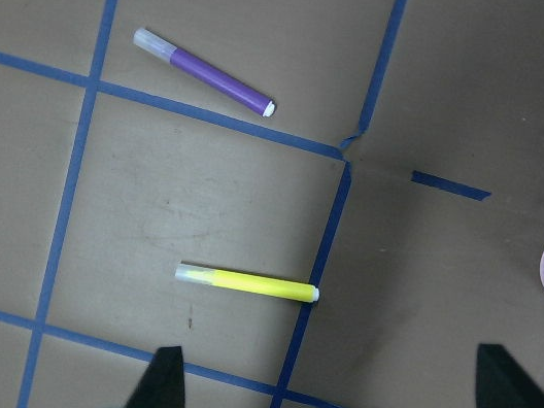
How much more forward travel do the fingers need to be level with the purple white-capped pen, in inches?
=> around 10.4 in
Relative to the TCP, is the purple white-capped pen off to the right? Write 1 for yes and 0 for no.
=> 0
